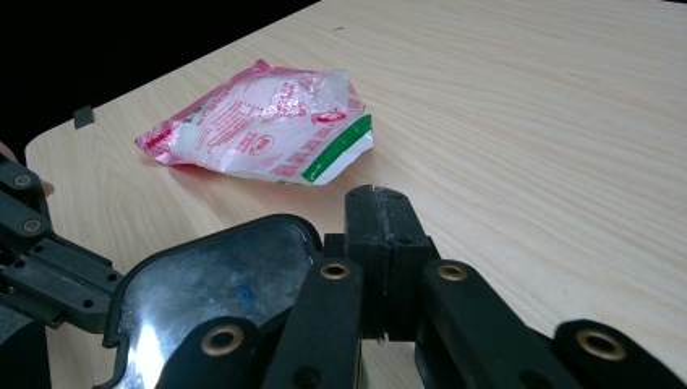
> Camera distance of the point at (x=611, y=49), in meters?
~0.315 meters.
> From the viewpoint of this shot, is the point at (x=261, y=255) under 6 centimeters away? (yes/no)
No.
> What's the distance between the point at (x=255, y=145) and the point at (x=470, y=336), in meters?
~0.223 meters.
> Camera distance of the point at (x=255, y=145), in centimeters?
~25.4 centimeters.
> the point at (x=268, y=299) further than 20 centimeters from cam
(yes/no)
No.
